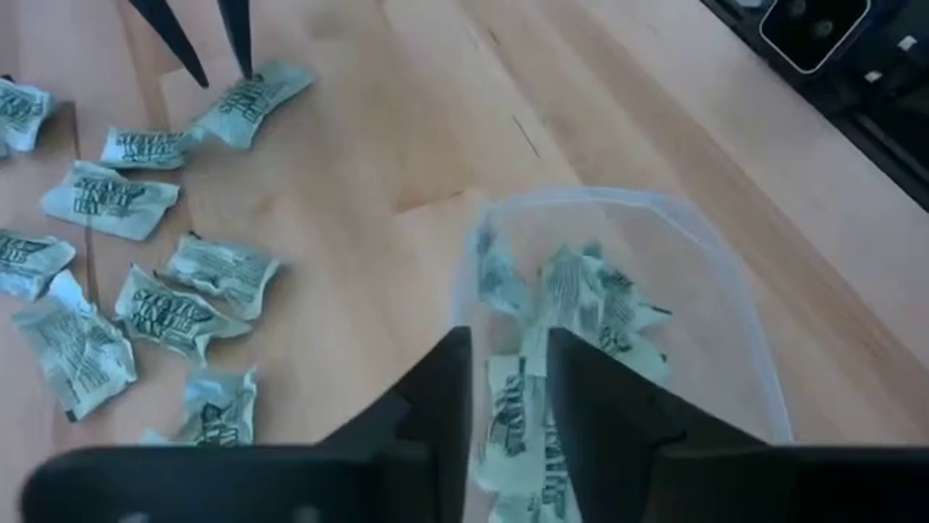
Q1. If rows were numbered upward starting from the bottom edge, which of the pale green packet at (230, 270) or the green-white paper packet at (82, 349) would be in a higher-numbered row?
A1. The pale green packet.

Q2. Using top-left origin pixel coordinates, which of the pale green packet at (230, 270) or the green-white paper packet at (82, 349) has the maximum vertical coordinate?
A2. The green-white paper packet.

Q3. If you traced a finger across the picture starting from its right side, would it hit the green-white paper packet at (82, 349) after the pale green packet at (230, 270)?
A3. Yes.

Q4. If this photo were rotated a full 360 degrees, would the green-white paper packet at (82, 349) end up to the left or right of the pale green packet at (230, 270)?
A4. Left.

